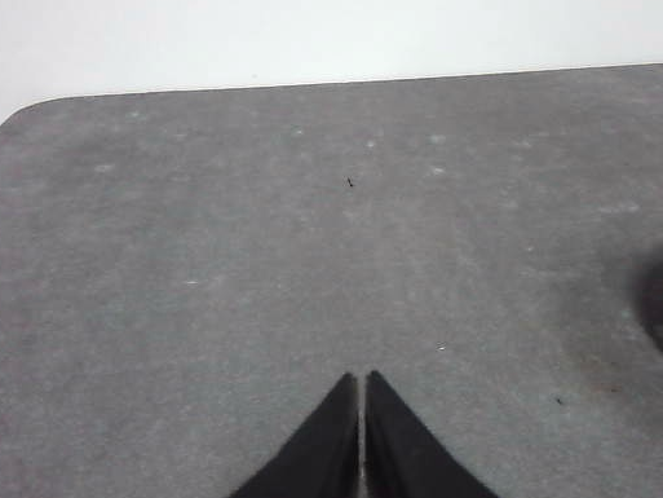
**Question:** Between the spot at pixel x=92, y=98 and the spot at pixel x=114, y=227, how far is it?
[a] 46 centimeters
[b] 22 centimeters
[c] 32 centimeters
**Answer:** c

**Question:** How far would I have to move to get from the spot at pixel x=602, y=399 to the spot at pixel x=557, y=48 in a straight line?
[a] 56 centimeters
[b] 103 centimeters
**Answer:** a

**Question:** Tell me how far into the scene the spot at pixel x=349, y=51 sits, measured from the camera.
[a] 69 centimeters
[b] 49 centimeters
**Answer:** a

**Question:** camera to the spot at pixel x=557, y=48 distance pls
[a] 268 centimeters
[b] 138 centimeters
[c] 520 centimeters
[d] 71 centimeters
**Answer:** d

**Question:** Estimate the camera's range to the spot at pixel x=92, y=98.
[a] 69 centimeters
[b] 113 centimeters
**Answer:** a

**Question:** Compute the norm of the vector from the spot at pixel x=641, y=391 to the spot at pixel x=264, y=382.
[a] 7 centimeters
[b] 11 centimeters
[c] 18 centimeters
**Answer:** c

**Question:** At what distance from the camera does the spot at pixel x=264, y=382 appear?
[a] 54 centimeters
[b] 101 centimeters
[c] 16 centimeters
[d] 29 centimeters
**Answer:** d

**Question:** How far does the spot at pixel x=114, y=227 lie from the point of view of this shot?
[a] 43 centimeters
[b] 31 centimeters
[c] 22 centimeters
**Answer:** a

